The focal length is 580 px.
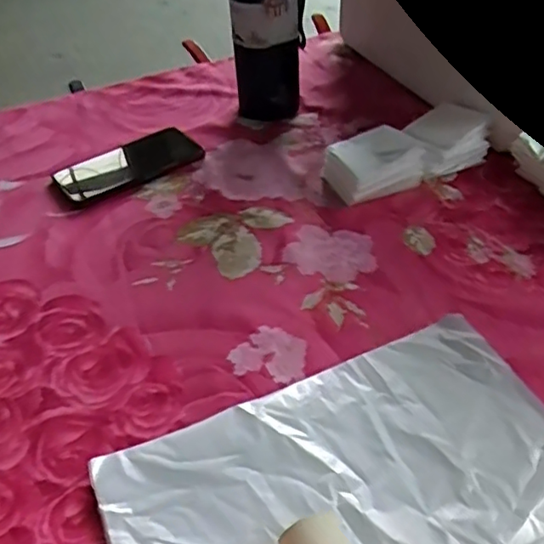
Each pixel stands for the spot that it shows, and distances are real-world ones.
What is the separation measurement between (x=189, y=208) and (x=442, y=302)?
10.58 inches

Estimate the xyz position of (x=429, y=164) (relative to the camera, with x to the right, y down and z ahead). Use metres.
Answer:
(0.161, -0.110, 0.596)

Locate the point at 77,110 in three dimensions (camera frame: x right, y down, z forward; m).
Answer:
(-0.247, -0.205, 0.741)

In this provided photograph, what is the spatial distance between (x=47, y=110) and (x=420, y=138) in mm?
464

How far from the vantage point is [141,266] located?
1.784 ft

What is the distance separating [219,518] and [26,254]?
1.062ft

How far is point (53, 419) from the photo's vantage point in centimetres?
43.6

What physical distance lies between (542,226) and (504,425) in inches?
9.59

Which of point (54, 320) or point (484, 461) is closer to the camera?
point (484, 461)

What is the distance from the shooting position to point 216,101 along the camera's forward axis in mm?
754

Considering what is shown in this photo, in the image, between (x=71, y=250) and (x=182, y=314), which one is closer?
(x=182, y=314)

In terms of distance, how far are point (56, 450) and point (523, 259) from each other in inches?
16.87

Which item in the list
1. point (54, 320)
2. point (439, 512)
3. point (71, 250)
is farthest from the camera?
point (71, 250)

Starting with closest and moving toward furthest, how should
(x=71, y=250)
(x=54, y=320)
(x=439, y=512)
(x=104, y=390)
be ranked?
(x=439, y=512), (x=104, y=390), (x=54, y=320), (x=71, y=250)

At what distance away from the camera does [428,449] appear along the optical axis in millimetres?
403

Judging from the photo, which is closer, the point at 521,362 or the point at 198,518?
the point at 198,518

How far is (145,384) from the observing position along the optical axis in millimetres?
454

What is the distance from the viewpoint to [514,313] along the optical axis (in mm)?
493

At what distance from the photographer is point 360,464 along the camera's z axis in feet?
1.300

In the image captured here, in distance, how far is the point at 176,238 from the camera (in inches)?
22.35

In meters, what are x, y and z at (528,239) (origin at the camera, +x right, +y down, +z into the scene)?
(0.246, -0.031, 0.558)

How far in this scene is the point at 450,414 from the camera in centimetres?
42.0

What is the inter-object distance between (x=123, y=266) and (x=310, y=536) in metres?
0.315
